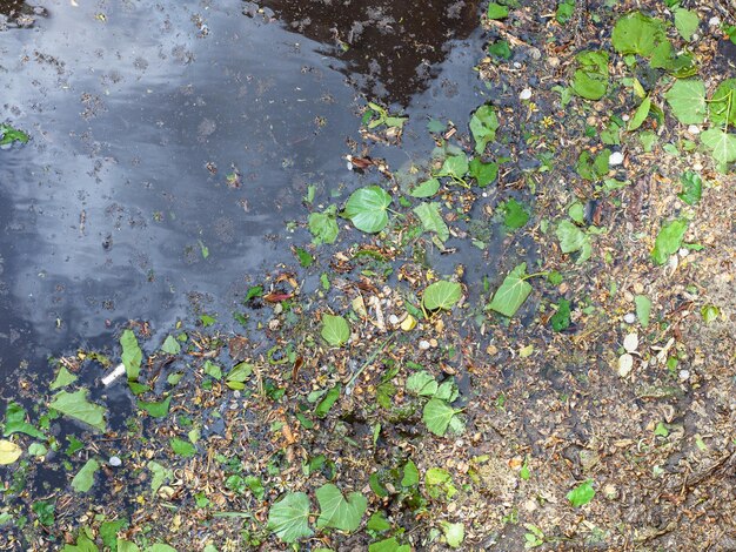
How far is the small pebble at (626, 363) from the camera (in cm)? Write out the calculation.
Endpoints: (626, 353), (624, 377)
Real size: about 9.7 cm
Size in pixels = sqrt((626 - 624)^2 + (377 - 353)^2) = 24 px
Focal length: about 550 px
Distance from the camera = focal length * real size / size in pixels = 550 * 9.7 / 24 = 222.3 cm
